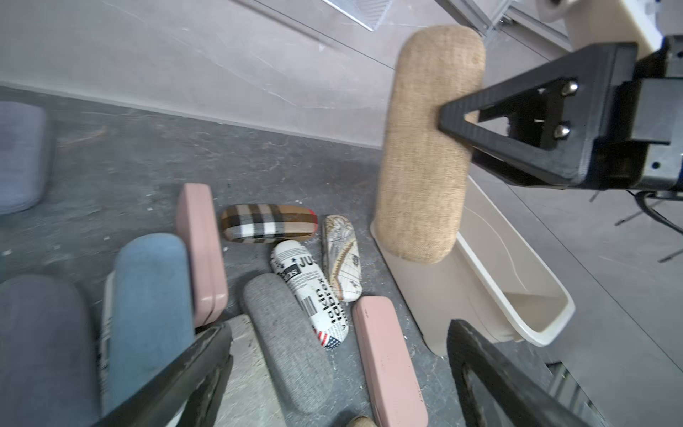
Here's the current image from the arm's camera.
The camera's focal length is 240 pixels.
Is the pink case @ (399, 408) rightward of where the gripper currently is? Return JSON.

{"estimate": true}

For alignment with the pink case @ (399, 408), how much vertical motion in the tool frame does the gripper need? [millimeters] Return JSON. Count down as positive.

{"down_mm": 263}

Depth estimate for the pink case @ (399, 408), please. [millimeters] Return JSON.

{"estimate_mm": 301}

